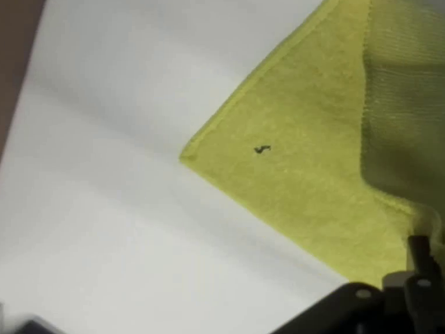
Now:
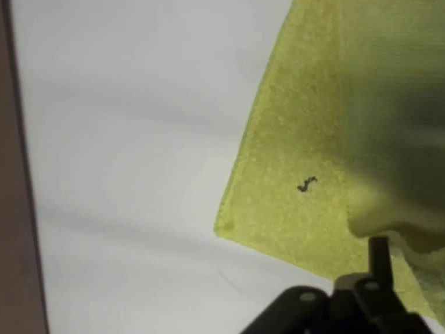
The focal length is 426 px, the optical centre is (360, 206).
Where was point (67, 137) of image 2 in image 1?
[71, 45]
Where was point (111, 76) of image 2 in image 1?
[130, 17]
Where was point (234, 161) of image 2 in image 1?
[211, 113]
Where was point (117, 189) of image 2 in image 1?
[102, 98]
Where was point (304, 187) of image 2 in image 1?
[259, 150]
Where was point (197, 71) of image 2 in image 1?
[203, 40]
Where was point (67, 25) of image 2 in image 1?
out of view
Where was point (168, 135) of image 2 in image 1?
[162, 75]
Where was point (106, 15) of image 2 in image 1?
out of view
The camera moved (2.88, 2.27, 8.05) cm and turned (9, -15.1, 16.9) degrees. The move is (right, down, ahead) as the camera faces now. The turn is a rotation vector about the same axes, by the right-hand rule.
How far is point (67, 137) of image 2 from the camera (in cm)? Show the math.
In image 1: (71, 45)
Lens distortion: small
With the camera's turn undone = (71, 45) rotated by (-9, 15.1, -16.9) degrees = (199, 193)
Disparity in x = 199 − 67 = 132 px
Pixels from centre = 199 − 360 = -161 px
Depth = (focal length × move right − pixels from centre × move ahead) ÷ disparity = (426 × 2.88 − (-161) × 8.05) ÷ 132 = (1226.88 − (-1296.05)) ÷ 132 = 2522.93 ÷ 132 = 19.1 cm
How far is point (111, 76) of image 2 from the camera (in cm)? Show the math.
In image 1: (130, 17)
Lens distortion: small
With the camera's turn undone = (130, 17) rotated by (-9, 15.1, -16.9) degrees = (236, 155)
Disparity in x = 236 − 111 = 125 px
Pixels from centre = 236 − 360 = -124 px
Depth = (focal length × move right − pixels from centre × move ahead) ÷ disparity = (426 × 2.88 − (-124) × 8.05) ÷ 125 = (1226.88 − (-998.2)) ÷ 125 = 2225.08 ÷ 125 = 17.8 cm
